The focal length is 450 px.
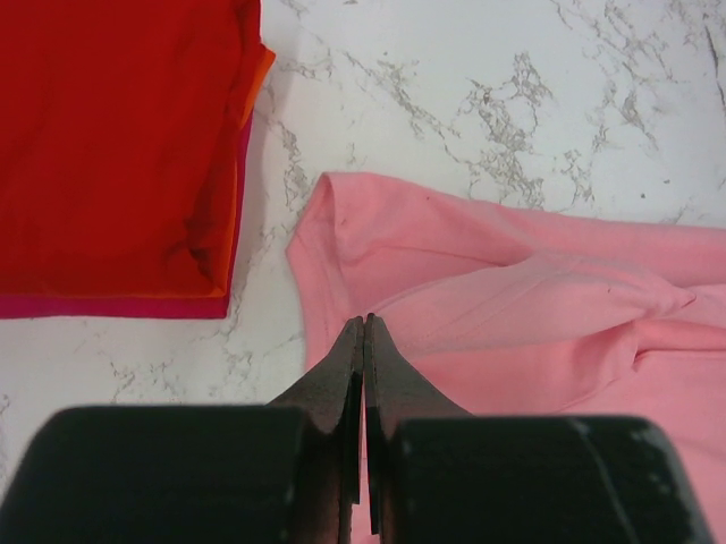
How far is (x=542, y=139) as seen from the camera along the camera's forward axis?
1.090 feet

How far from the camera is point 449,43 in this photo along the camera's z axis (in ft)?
1.182

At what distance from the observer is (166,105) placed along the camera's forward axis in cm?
25.6

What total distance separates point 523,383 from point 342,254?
0.460ft

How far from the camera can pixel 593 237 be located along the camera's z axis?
0.296 meters

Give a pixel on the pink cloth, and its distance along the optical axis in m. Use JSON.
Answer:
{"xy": [545, 329], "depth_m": 0.276}

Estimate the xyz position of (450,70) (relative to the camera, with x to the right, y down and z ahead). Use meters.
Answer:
(0.065, -0.162, 0.352)

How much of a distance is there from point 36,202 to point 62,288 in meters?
0.049

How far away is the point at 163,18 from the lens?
27.0 centimetres

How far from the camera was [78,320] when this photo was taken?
296 millimetres

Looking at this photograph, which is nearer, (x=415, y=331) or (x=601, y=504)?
(x=601, y=504)

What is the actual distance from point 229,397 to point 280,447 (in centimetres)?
26.9

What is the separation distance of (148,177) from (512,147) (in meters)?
0.248

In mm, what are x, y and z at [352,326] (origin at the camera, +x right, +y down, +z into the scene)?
(-5, 16, 134)

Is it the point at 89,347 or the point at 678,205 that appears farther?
the point at 678,205

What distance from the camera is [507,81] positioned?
34.9cm

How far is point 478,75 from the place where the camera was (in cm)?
35.1
